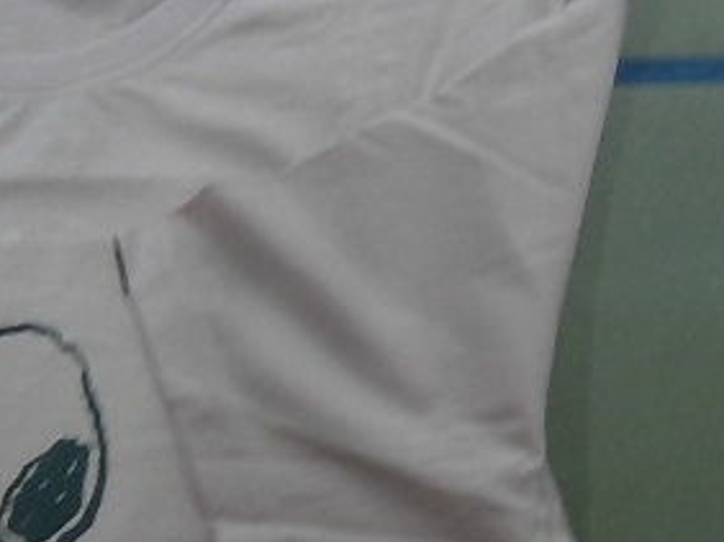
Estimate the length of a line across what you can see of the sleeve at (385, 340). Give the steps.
Physical size ≈ 13.8 cm
Endpoints: (135, 309), (550, 362)
Size in the image = √((550 − 135)² + (362 − 309)²) = 418 px
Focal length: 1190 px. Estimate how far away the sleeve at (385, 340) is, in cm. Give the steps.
Distance from the camera = focal length × physical size ÷ size in the image = 1190 × 13.8 ÷ 418 = 39.3 cm
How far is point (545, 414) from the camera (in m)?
0.357
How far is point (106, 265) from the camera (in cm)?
40.5
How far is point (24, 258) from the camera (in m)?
0.412
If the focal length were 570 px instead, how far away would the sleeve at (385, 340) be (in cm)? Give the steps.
Distance from the camera = focal length × physical size ÷ size in the image = 570 × 13.8 ÷ 418 = 18.8 cm
